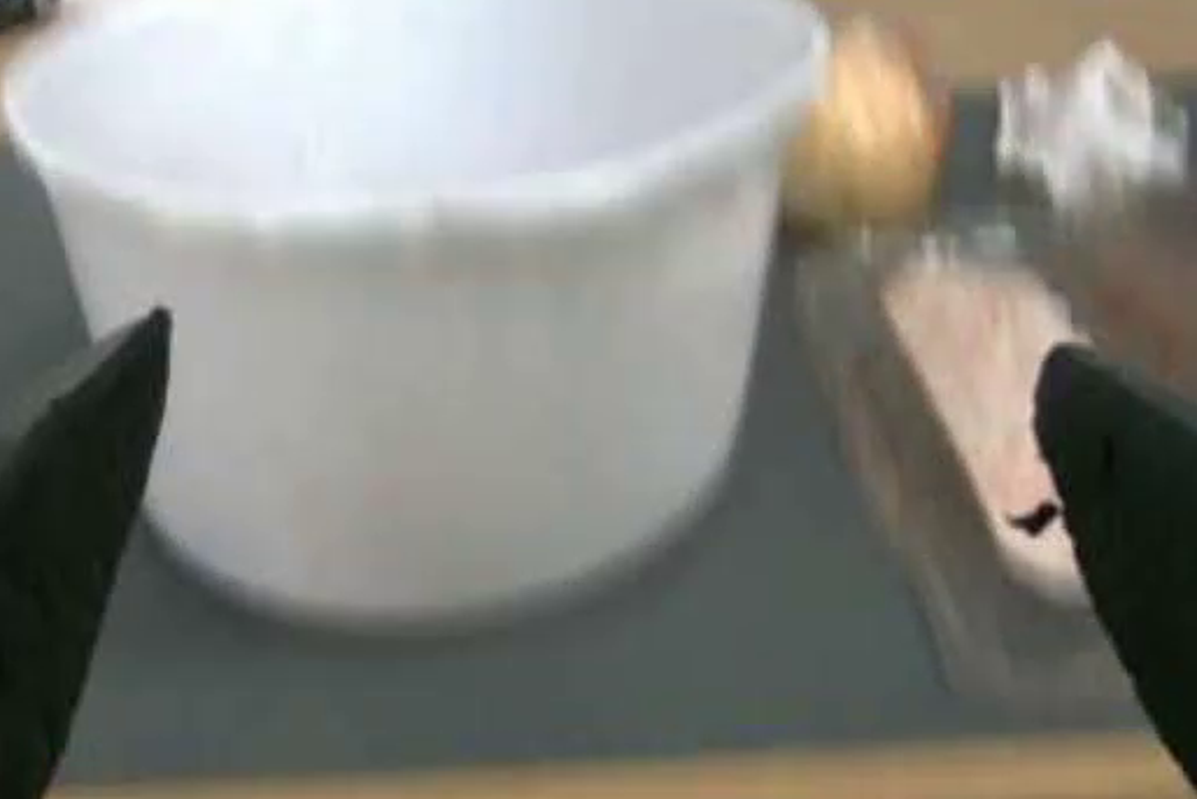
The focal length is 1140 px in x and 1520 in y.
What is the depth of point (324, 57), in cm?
39.9
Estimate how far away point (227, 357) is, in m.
0.247
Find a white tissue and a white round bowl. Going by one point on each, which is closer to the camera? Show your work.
White tissue: at (1084, 131), depth ≈ 46.6 cm
White round bowl: at (445, 336), depth ≈ 23.9 cm
Depths: 23.9 < 46.6
Closer: white round bowl
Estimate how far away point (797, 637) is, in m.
0.276
